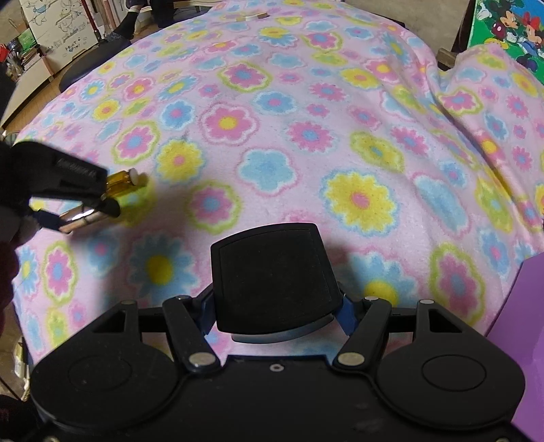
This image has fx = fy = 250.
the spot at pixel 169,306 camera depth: 8.6 cm
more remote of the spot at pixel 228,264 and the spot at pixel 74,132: the spot at pixel 74,132
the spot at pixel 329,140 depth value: 23.8 cm
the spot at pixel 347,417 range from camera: 3.8 cm
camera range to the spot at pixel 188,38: 43.9 cm
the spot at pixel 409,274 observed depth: 17.5 cm
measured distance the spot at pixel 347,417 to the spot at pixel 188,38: 65.0 cm
